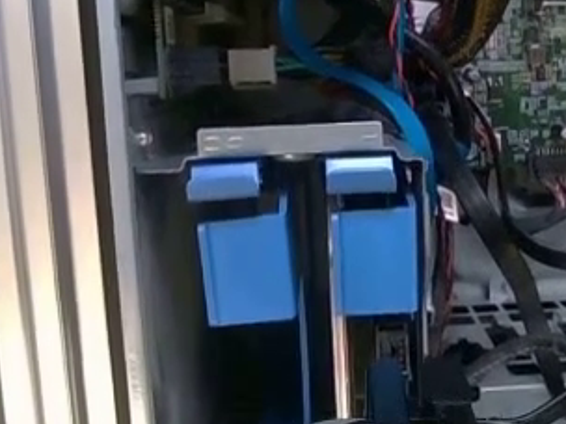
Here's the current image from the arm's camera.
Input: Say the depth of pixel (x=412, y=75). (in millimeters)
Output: It's roughly 230 mm from the lens.
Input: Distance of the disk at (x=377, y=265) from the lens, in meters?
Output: Maybe 0.179 m.
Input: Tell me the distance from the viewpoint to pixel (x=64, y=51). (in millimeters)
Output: Looks like 335 mm.
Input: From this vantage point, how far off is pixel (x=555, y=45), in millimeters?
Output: It's about 294 mm away.
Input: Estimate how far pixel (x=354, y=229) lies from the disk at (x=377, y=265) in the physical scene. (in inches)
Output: I get 0.4 in.
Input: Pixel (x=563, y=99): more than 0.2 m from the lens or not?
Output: yep
